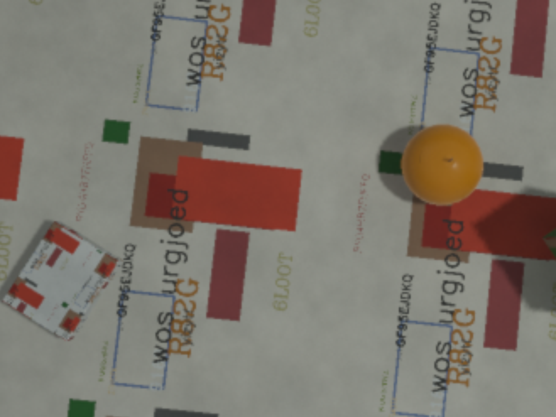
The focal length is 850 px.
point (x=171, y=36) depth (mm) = 818
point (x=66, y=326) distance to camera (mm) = 777
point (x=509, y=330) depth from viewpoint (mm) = 801
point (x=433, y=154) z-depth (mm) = 743
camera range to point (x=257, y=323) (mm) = 803
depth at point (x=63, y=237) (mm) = 781
